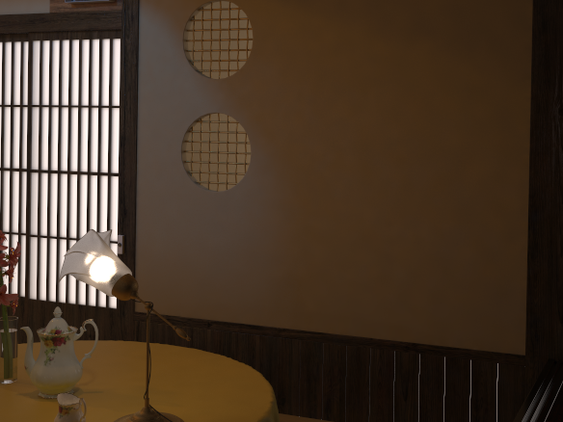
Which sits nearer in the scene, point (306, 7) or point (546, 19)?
point (546, 19)

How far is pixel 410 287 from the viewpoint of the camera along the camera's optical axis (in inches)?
164

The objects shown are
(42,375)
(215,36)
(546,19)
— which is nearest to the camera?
(42,375)

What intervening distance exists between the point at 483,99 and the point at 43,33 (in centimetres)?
261

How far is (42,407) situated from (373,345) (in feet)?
6.94

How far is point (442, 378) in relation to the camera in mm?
4124

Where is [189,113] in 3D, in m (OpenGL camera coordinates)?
(-0.49, 0.53, -4.61)

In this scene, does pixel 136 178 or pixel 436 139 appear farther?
pixel 136 178

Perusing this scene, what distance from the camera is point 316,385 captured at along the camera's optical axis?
174 inches

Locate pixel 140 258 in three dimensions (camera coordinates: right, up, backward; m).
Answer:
(-0.77, -0.26, -4.82)

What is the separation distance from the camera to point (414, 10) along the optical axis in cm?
403

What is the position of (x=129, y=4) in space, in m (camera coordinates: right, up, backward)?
(-0.84, 1.14, -4.71)

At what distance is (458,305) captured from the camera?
4.07 meters

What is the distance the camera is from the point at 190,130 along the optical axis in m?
4.65

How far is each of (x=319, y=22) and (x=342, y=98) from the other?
406 millimetres

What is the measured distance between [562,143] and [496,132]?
12.0 inches

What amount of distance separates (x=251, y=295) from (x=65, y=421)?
7.70 feet

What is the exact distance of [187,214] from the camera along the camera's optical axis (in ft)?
15.3

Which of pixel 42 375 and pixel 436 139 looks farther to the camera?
pixel 436 139

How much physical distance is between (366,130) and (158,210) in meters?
1.28

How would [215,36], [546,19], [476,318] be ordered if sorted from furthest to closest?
[215,36]
[476,318]
[546,19]

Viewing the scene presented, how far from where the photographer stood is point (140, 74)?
15.5 ft

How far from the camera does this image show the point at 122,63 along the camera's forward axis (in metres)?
4.76
